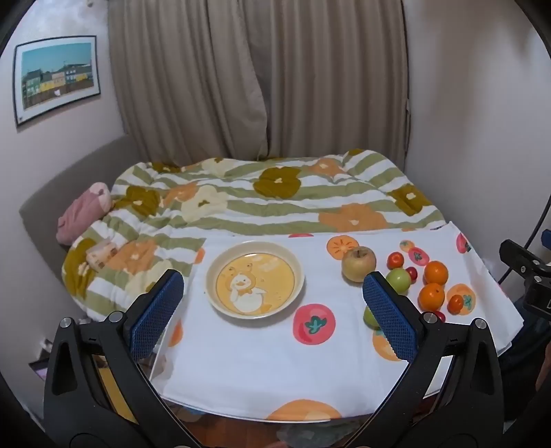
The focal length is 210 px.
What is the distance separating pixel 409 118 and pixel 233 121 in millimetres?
1220

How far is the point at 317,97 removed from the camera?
123.0 cm

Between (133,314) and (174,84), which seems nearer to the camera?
(133,314)

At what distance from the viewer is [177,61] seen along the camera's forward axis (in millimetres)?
1043

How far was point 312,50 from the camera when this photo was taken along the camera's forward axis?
3.459 feet

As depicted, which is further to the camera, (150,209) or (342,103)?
(342,103)

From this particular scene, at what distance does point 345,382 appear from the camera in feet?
0.76

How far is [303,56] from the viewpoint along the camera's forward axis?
1060mm

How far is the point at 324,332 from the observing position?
315mm

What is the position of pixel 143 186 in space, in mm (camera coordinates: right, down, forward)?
(-792, -150, 1109)

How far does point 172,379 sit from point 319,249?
1.366 ft

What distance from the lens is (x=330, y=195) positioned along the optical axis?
0.95m

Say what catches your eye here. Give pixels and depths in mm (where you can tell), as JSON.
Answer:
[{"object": "pink pillow", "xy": [84, 213]}, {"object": "brownish apple", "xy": [357, 263], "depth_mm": 366}, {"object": "striped floral quilt", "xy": [268, 200], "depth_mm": 1022}]

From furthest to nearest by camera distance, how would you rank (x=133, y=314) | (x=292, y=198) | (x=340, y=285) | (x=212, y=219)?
(x=292, y=198)
(x=212, y=219)
(x=340, y=285)
(x=133, y=314)

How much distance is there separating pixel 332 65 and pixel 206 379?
1.53 metres

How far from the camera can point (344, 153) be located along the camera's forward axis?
1.44 m

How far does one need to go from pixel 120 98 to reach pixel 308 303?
1.77 m

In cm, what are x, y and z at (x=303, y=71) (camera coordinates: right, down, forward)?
(18.7, -88.3, 112.0)
